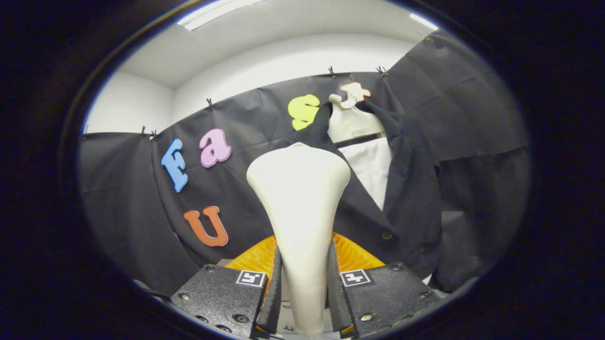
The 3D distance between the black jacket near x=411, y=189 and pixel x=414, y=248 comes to 18 centimetres.
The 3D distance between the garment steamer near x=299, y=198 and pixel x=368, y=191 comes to 21 centimetres.
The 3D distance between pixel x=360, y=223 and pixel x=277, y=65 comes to 113 centimetres.
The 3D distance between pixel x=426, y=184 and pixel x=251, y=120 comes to 83 centimetres.
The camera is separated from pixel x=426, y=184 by 27 centimetres.
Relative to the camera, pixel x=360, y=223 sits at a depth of 27 centimetres.
